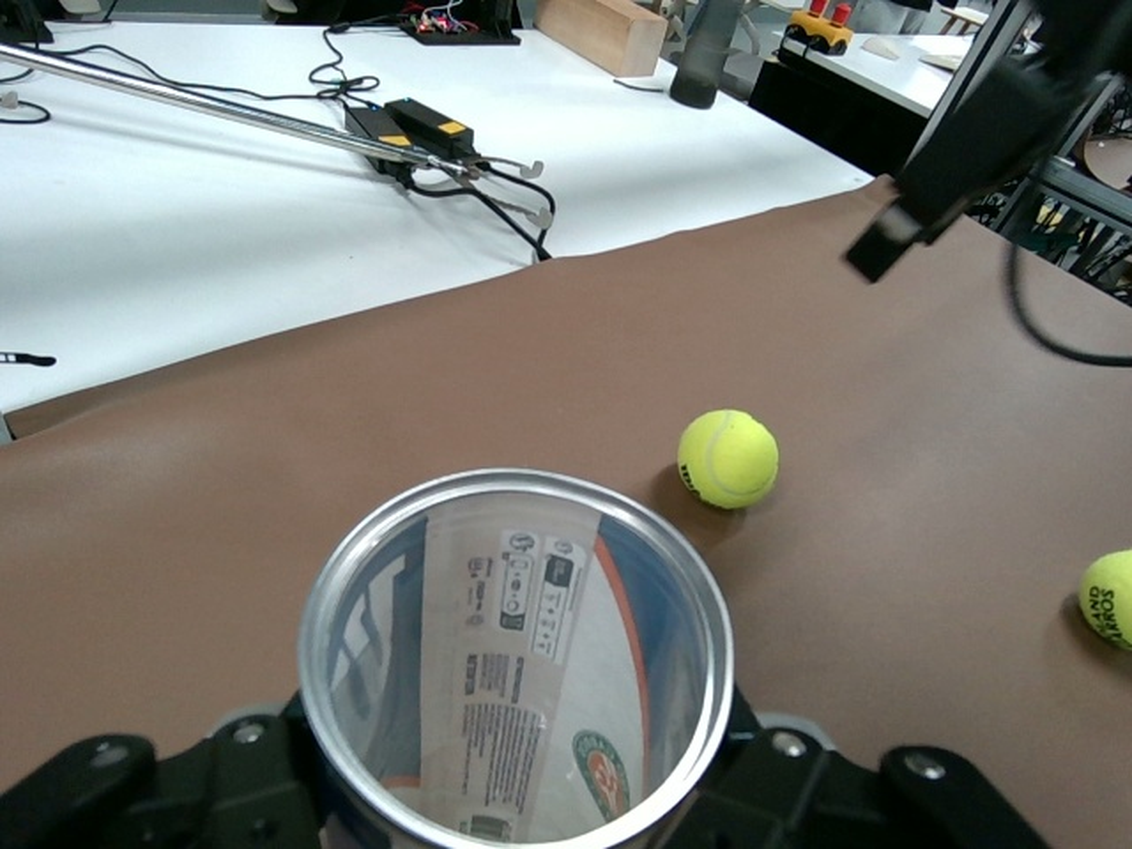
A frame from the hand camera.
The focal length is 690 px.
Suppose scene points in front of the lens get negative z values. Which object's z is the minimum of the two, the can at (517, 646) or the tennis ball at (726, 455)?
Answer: The tennis ball
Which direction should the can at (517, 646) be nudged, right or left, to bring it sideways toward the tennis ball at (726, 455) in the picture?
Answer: Right
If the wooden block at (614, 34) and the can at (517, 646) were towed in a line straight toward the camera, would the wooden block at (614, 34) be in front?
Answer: No
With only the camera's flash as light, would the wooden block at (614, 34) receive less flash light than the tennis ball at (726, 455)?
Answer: Yes
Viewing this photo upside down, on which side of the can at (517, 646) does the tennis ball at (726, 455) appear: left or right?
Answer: Left
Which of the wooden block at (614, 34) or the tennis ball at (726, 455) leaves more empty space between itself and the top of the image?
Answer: The tennis ball
